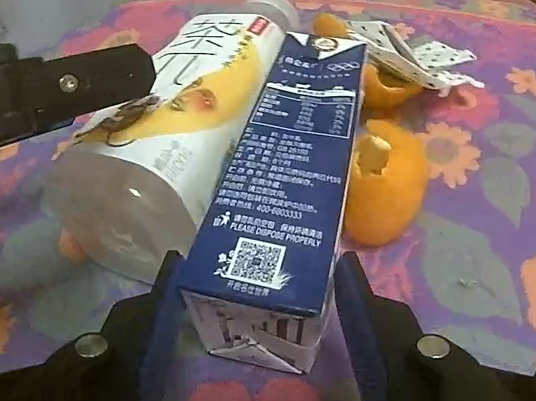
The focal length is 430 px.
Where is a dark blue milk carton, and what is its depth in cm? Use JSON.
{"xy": [256, 273], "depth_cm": 10.6}
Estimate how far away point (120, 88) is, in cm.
12.8
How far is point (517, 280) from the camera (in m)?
0.15
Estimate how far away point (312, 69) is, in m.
0.17
